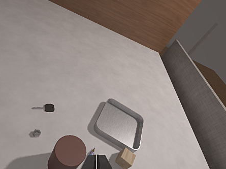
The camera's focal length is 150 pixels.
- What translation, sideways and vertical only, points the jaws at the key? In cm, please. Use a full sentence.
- The in-plane displacement between the gripper axis and the key amounts to 13.8 centimeters to the left and 3.4 centimeters up.
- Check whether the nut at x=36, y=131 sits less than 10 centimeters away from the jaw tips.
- No
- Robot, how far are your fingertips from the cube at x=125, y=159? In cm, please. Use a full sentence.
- The cube at x=125, y=159 is located 25.3 centimeters from the end effector's fingertips.
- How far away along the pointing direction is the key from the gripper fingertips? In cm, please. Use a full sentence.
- The along-axis distance from the fingertips to the key works out to 27.2 centimeters.
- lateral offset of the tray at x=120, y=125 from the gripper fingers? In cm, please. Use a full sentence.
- The horizontal offset in the image from the tool tip to the tray is 7.8 centimeters to the right.
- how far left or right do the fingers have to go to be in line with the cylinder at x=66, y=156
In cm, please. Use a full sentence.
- The left/right gap between the gripper fingers and the cylinder at x=66, y=156 measures 5.4 centimeters to the left.
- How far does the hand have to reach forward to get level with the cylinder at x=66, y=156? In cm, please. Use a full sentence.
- The gripper's remaining advance to be level with the cylinder at x=66, y=156 is 12.6 centimeters.
